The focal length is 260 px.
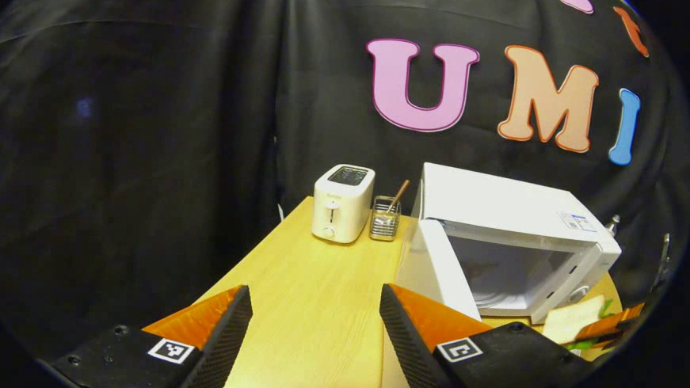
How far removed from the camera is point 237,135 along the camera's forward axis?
0.625m

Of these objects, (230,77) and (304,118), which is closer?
(230,77)

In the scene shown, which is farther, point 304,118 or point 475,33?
point 304,118

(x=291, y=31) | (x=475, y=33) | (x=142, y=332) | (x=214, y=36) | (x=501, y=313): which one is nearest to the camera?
(x=142, y=332)

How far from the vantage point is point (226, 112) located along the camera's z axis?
21.73 inches

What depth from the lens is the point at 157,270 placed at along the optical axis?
0.419 meters

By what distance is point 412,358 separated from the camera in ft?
0.268

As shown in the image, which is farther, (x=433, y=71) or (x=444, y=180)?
(x=433, y=71)

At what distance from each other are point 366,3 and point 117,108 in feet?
2.354

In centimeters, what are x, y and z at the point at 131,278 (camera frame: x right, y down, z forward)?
(-42.2, 20.9, 34.8)

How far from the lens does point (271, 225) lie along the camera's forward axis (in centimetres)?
87.0

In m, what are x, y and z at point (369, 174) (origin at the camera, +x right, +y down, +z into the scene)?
(0.067, -0.058, 0.676)

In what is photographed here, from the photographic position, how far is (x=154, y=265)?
1.344 feet

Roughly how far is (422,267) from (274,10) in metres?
0.825

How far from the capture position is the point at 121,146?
307 mm

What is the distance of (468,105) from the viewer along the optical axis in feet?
1.938

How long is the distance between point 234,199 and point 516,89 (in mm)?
866

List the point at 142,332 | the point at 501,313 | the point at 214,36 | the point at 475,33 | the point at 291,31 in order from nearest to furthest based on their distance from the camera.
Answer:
the point at 142,332 < the point at 501,313 < the point at 214,36 < the point at 475,33 < the point at 291,31

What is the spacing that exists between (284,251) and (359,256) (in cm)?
17.6

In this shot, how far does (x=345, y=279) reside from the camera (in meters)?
0.504

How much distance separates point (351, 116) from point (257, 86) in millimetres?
295

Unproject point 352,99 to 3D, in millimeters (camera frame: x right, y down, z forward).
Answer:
(28, -315, 698)

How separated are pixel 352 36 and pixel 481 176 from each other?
56.3 centimetres
